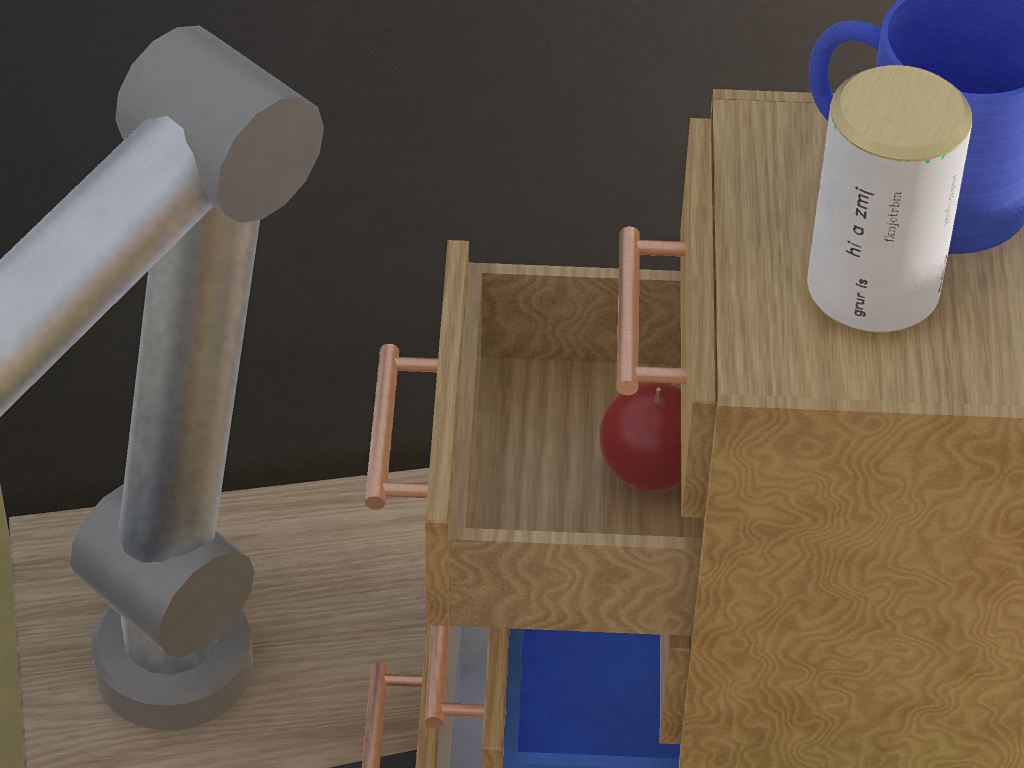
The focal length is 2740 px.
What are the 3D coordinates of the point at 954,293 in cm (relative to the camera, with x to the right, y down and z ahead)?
(22.1, -4.5, 136.5)

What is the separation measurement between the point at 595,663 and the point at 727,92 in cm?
40.2

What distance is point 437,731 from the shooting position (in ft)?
5.471

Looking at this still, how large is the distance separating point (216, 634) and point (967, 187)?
626 millimetres

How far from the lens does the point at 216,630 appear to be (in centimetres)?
174.2

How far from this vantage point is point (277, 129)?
4.936 ft

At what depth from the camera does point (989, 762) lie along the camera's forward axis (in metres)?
1.511

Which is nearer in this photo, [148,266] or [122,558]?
[148,266]

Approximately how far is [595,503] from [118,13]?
46.7cm

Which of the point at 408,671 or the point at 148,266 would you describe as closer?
the point at 148,266

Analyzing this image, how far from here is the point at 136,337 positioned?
1.934 m

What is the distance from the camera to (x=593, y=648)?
1.696 m

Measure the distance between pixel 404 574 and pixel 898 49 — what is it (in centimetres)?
63.7

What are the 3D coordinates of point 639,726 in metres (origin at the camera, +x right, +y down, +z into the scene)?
(0.077, 0.207, 1.656)

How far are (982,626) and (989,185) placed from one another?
23.6cm

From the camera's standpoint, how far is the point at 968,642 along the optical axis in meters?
1.434

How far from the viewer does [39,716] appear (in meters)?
1.788

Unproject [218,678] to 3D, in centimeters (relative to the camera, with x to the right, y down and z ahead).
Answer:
(-19.0, 19.0, 176.8)

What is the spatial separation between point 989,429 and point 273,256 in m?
0.715

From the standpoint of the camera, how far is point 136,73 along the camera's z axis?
151.9cm

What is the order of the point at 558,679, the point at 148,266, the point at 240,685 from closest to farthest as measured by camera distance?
1. the point at 148,266
2. the point at 558,679
3. the point at 240,685

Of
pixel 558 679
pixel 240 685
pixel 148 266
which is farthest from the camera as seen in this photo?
pixel 240 685
